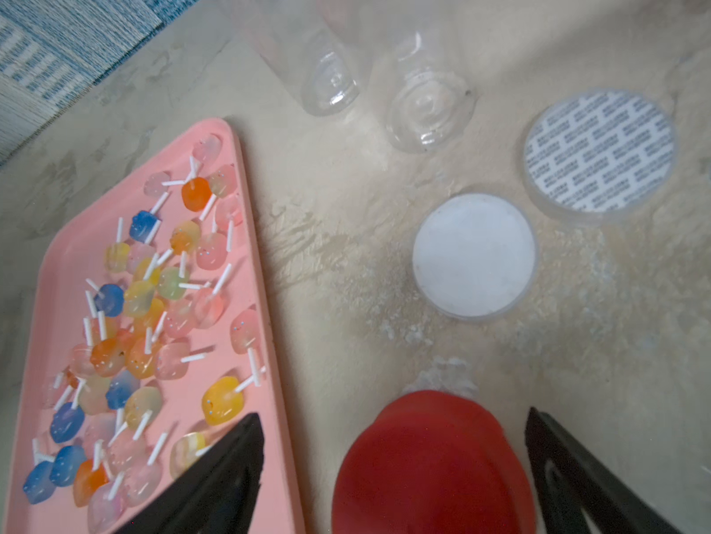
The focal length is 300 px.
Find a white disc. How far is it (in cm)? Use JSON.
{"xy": [473, 247], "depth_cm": 13.5}
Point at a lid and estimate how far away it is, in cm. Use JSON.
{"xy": [601, 143], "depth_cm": 12.7}
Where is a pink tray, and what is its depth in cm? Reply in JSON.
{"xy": [77, 249], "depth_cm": 27.8}
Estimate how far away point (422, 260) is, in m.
0.142
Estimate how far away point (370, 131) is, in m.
0.189
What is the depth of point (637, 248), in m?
0.122
